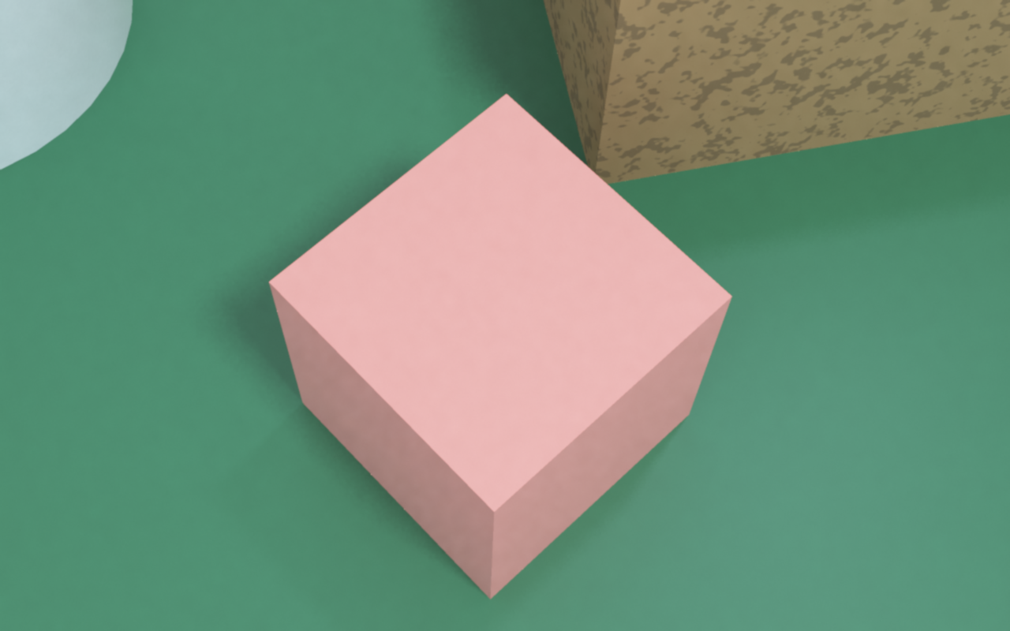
Prompt: what's the real distance the cube at (498, 339) to the point at (233, 127)
Response: 100 millimeters

Prompt: Could you tell me how far apart the point at (293, 270) and the point at (775, 156) really are?
Response: 113 millimeters

Prompt: Which sits further from the lens, the cube at (498, 339) or the point at (71, 118)?
Response: the point at (71, 118)

